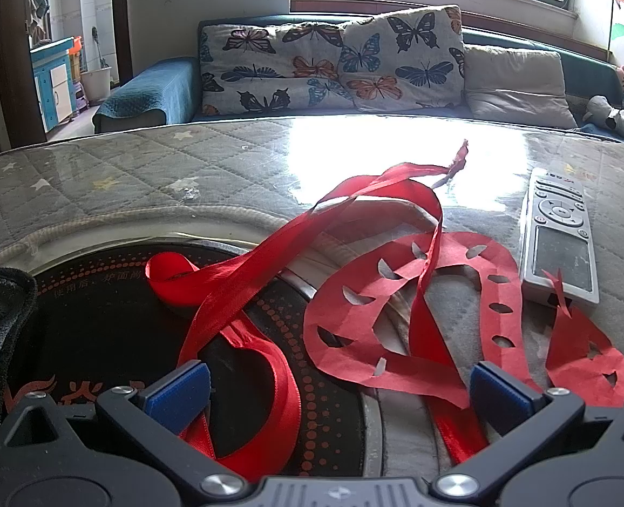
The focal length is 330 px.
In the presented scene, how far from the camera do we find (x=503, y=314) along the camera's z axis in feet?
0.56

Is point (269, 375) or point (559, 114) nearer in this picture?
point (269, 375)

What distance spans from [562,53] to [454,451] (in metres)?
1.69

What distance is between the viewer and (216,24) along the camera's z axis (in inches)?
40.41

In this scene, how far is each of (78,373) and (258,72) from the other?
1118 mm

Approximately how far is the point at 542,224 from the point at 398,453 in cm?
19.7

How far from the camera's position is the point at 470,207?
26.9cm

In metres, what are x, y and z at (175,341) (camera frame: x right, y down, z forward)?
(-0.073, 0.046, 0.166)

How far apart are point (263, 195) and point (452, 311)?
180 mm

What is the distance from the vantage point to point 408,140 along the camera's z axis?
375 millimetres

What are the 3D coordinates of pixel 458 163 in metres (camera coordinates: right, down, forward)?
(0.150, -0.093, 0.318)

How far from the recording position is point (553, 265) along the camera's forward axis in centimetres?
18.2

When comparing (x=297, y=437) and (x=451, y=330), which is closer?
(x=297, y=437)

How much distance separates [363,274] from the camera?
0.20 meters

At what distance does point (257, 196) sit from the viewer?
11.20 inches

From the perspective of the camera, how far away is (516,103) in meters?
0.99

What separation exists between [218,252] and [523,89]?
131.0 centimetres

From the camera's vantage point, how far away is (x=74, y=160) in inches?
14.07

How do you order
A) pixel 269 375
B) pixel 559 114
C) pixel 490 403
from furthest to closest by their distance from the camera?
pixel 559 114, pixel 269 375, pixel 490 403

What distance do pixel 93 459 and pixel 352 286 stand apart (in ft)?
0.52

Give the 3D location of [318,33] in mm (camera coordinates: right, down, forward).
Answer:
(9, -753, 990)

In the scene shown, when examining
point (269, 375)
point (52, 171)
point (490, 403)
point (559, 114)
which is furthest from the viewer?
point (559, 114)

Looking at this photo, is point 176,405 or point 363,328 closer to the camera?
point 176,405
